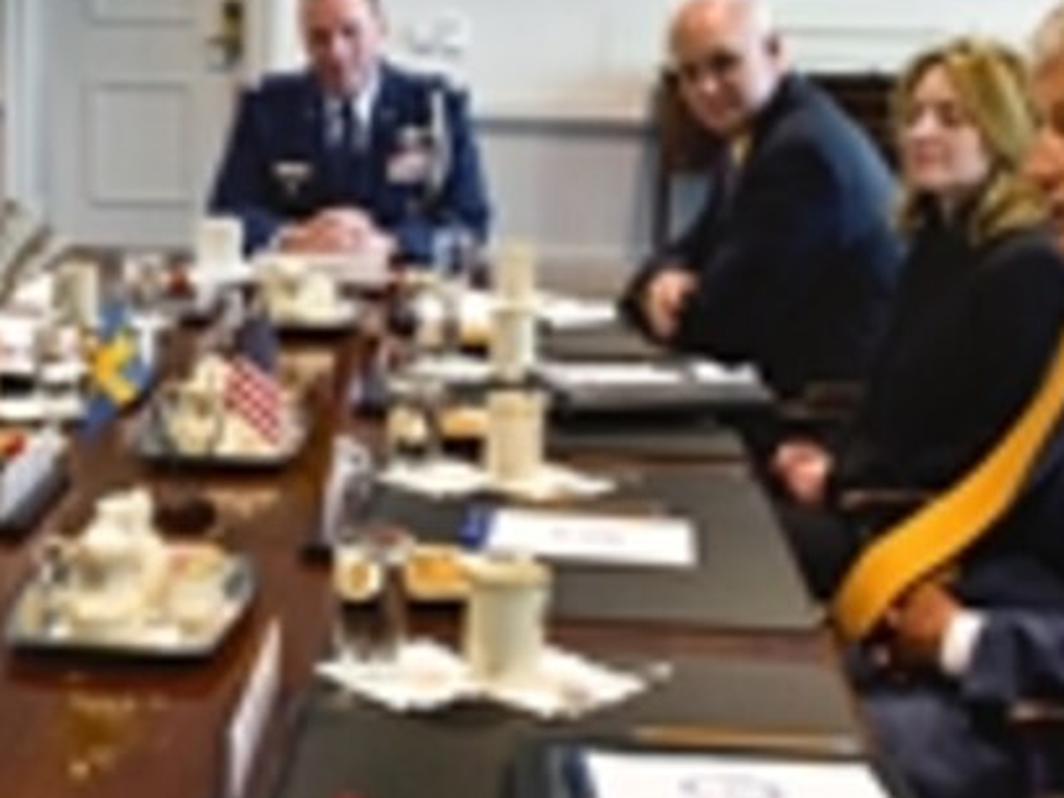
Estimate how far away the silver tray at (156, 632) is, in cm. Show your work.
Edges: (11, 603), (251, 603)
True size ≈ 19.7 cm
Size in the image = 251 - 11 = 240 px
Focal length ≈ 2090 px
Depth = focal length × true size / size in the image = 2090 × 19.7 / 240 = 171.6 cm
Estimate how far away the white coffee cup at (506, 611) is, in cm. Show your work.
Edges: (506, 555), (506, 681)
True size ≈ 9.8 cm
Size in the image = 681 - 555 = 126 px
Depth = focal length × true size / size in the image = 2090 × 9.8 / 126 = 162.6 cm
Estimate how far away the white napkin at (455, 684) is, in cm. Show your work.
Edges: (316, 666), (662, 680)
True size ≈ 27.0 cm
Size in the image = √((662 - 316)² + (680 - 666)²) = 346 px
Depth = focal length × true size / size in the image = 2090 × 27.0 / 346 = 163.1 cm
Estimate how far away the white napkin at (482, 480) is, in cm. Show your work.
Edges: (378, 474), (616, 482)
True size ≈ 26.3 cm
Size in the image = √((616 - 378)² + (482 - 474)²) = 238 px
Depth = focal length × true size / size in the image = 2090 × 26.3 / 238 = 231.0 cm
